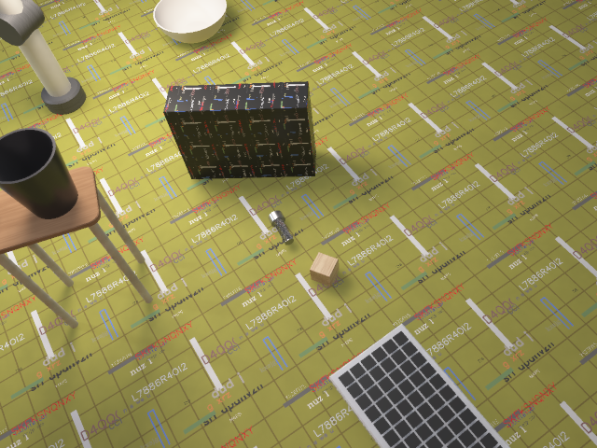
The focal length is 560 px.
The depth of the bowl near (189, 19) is 123 cm.
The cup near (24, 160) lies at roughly 67 cm from the camera.
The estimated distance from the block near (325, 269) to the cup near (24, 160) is 42 cm.
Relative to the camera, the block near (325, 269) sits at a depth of 83 cm.
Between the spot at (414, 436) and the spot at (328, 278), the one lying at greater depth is the spot at (328, 278).
